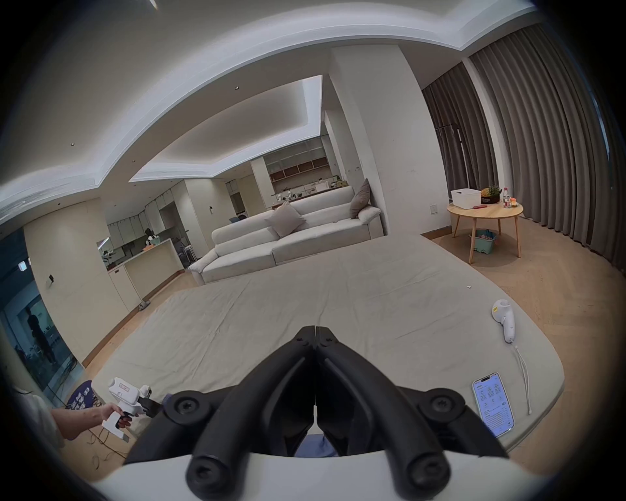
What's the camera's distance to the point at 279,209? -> About 8.4 feet
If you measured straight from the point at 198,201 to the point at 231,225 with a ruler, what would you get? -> About 10.1 feet
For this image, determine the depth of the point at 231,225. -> About 9.1 feet
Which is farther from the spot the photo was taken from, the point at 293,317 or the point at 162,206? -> The point at 162,206
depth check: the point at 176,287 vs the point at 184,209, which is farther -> The point at 184,209
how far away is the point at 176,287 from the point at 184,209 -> About 8.4 feet
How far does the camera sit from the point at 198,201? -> About 15.6 feet
